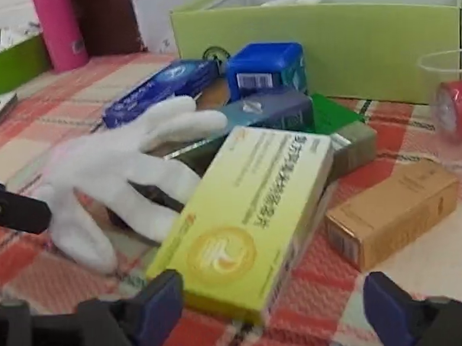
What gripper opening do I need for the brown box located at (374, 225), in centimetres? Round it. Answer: 4 centimetres
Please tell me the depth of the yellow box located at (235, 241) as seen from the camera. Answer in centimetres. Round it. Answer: 22 centimetres
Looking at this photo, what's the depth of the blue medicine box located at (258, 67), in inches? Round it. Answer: 14 inches
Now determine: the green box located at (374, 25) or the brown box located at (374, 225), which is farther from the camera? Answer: the green box
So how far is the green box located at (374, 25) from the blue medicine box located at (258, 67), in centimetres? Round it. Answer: 10 centimetres
